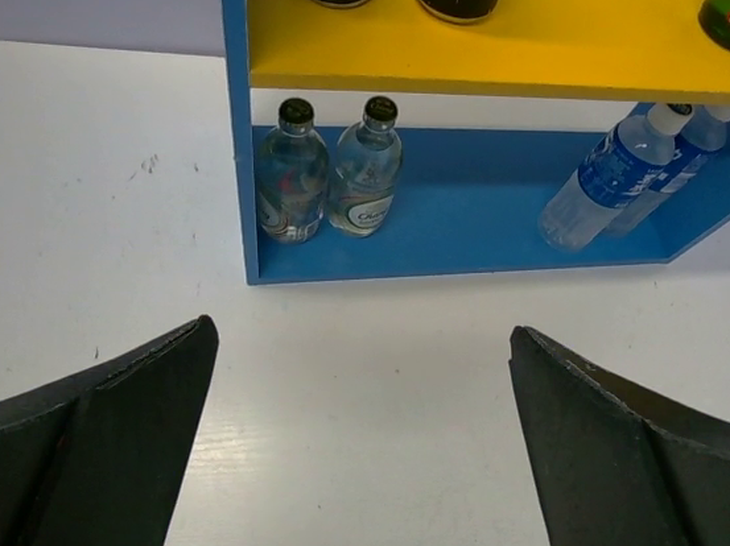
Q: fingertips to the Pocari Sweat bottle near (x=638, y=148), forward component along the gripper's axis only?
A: ~30cm
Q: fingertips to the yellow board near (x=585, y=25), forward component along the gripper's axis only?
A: ~29cm
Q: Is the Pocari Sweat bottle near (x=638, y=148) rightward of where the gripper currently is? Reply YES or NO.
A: YES
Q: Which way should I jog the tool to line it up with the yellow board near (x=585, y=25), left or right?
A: Right
